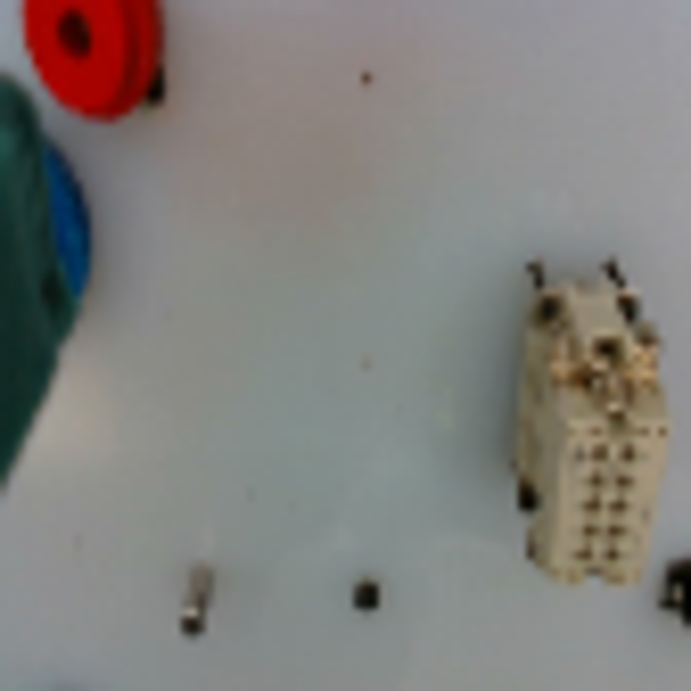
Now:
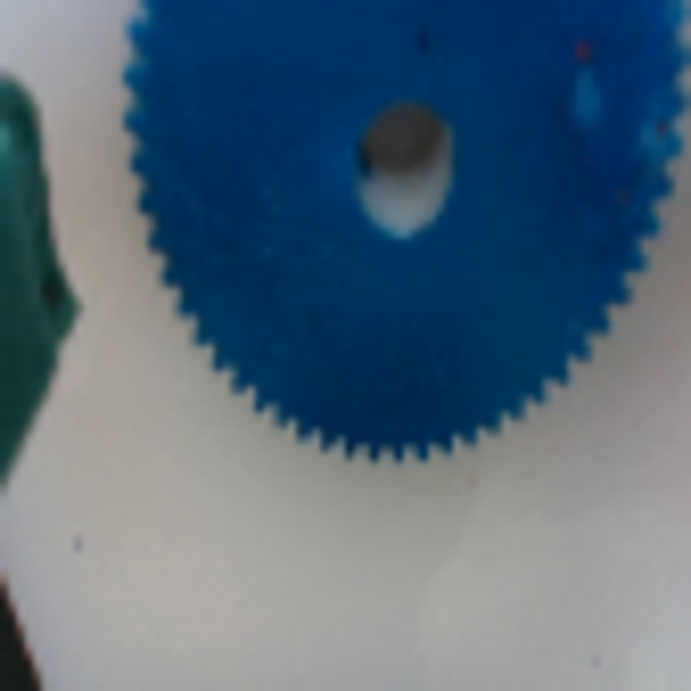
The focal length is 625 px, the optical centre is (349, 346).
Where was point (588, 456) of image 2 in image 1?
out of view
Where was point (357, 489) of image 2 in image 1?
out of view
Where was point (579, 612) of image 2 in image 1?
out of view
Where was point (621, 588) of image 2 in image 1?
out of view
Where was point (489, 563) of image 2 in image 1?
out of view
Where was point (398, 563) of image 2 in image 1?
out of view
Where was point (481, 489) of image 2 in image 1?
out of view
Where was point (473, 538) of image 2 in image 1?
out of view
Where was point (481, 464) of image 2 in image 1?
out of view
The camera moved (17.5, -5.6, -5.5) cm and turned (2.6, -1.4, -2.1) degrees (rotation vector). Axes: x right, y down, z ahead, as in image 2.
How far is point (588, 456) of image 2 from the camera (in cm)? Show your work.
In image 1: out of view, so can't triangulate
Depth: about 30.0 cm
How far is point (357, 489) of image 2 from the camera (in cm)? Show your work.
In image 1: out of view, so can't triangulate
Depth: about 31.0 cm
